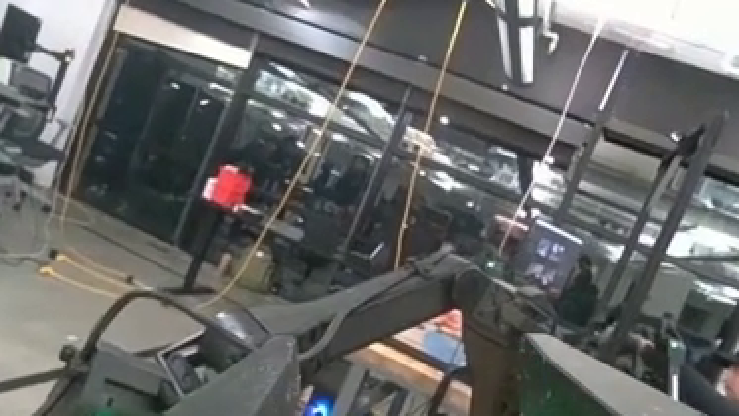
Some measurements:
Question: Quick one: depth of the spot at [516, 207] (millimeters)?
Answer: 4821mm.

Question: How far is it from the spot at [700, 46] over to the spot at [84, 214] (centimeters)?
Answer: 497.8cm.

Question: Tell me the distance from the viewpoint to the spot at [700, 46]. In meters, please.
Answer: 4.551m.

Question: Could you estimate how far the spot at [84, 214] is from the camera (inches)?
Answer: 214.9in.

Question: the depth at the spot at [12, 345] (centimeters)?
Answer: 295.4cm.

